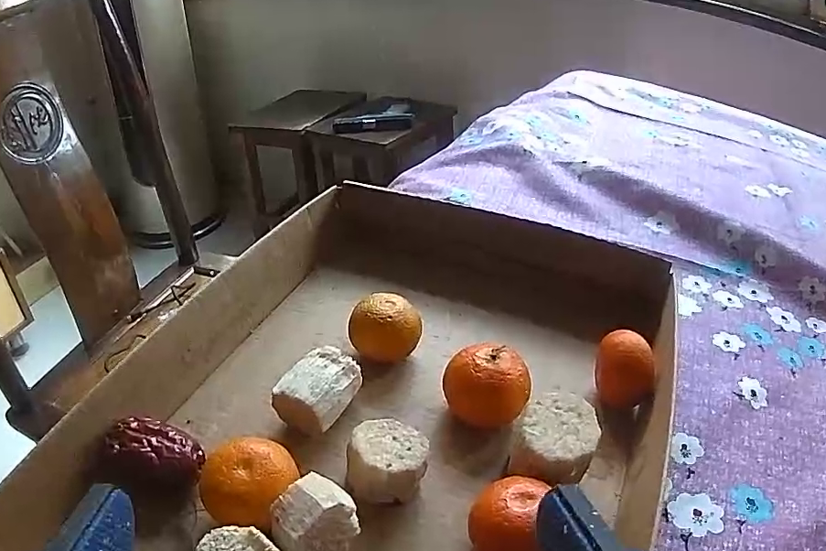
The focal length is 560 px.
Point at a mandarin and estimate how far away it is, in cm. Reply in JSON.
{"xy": [248, 470], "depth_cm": 18.4}
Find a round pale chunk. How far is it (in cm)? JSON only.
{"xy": [385, 454], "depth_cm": 19.4}
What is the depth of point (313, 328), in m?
0.287
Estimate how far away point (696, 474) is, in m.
0.204
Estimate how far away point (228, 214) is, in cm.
207.2
